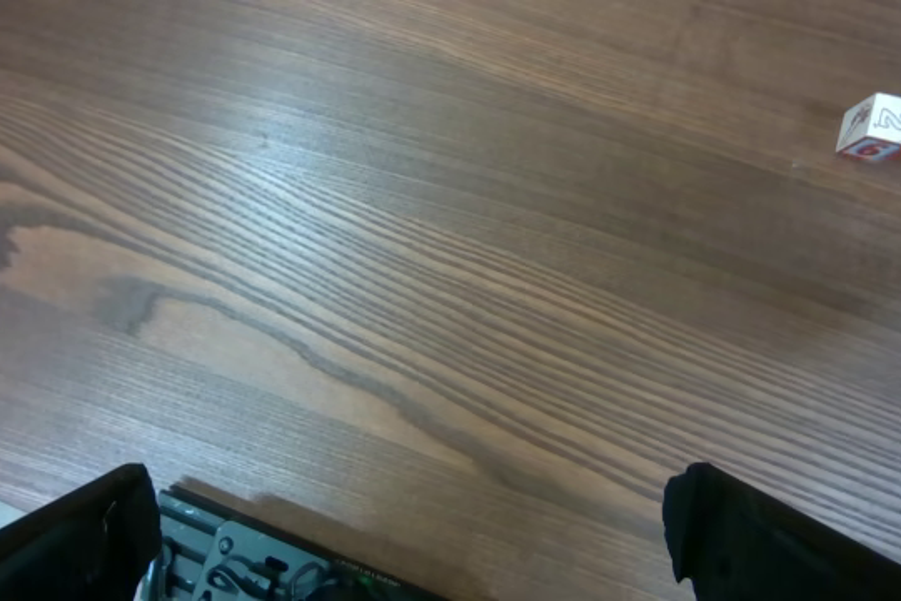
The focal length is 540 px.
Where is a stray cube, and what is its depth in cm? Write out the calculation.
Location: (880, 124)
Edge pixels: (871, 161), (887, 95)
Size in pixels = √((887 − 871)² + (161 − 95)²) = 68 px
True size ≈ 4.2 cm
Depth = focal length × true size ÷ size in pixels = 540 × 4.2 ÷ 68 = 33.4 cm
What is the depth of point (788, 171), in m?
0.37
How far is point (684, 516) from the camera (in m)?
0.10
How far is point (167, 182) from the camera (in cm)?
40.6
